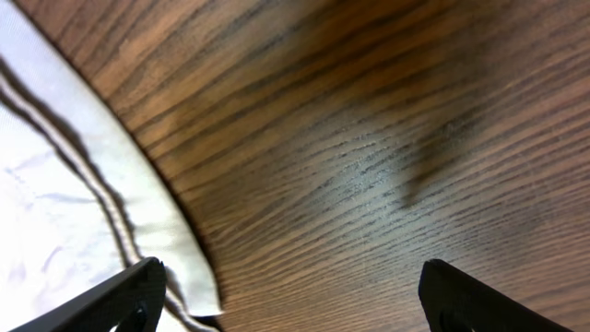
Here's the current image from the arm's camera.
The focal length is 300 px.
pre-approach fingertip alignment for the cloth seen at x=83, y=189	0.09 meters left, 0.01 meters up
